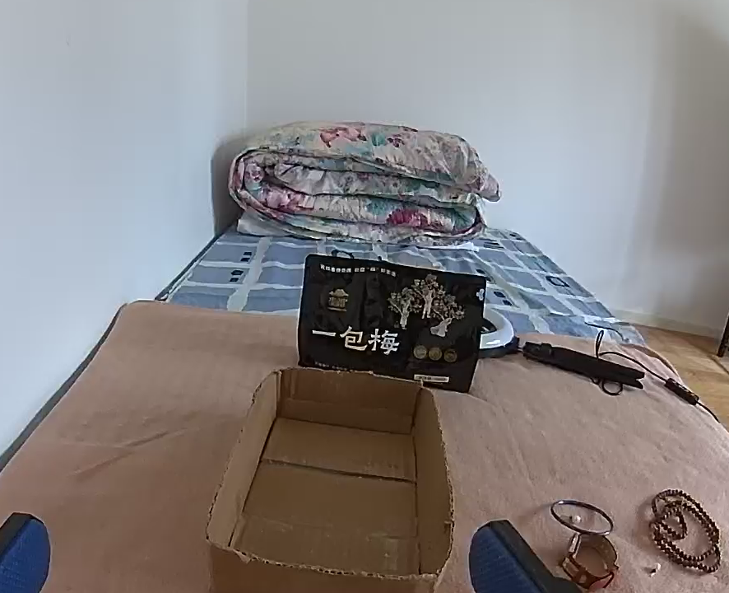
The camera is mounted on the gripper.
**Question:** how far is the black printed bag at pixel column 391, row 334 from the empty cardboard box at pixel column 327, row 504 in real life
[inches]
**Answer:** Around 10.8 inches

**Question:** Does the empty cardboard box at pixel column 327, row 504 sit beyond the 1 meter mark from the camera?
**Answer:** No

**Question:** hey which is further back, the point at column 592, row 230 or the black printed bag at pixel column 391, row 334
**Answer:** The point at column 592, row 230

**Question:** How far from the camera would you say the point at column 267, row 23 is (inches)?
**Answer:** Around 64.7 inches

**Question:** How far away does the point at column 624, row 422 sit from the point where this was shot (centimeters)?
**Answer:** Around 63.7 centimeters

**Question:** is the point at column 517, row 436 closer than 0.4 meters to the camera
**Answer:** No

